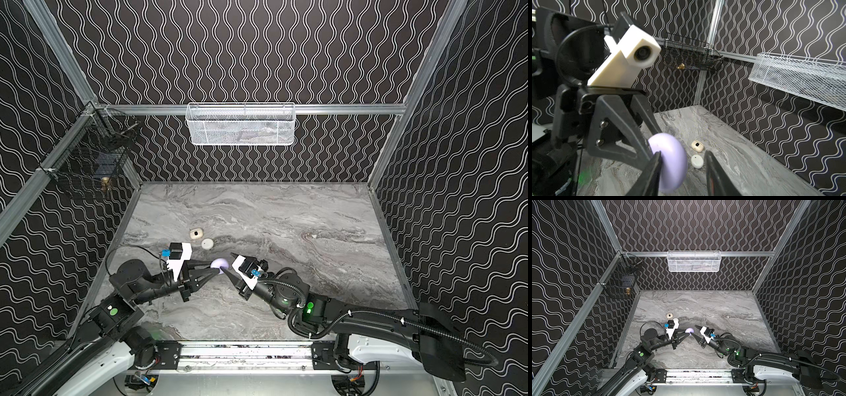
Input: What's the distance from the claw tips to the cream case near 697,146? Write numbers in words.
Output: Seventeen inches
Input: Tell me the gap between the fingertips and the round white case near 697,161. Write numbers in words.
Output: Fifteen inches
